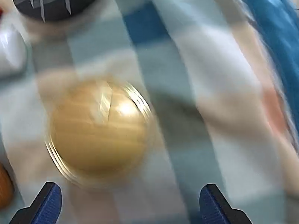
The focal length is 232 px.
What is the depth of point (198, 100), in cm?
13.8
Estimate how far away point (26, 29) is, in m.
0.160
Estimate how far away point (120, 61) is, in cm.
14.9
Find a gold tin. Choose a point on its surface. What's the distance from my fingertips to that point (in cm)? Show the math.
Where the fingertips would meet: pixel (130, 189), depth ≈ 12.9 cm
Gold tin: pixel (100, 129), depth ≈ 12.4 cm
Ahead = object depth - fingertip depth = 12.4 - 12.9 = -0.5 cm
Right of the fingertips ≈ -1.6 cm
Down from the fingertips ≈ -3.5 cm
Total distance = sqrt(ahead^2 + right^2 + down^2) = sqrt((-0.5)^2 + (-1.6)^2 + (-3.5)^2) = 3.9 cm
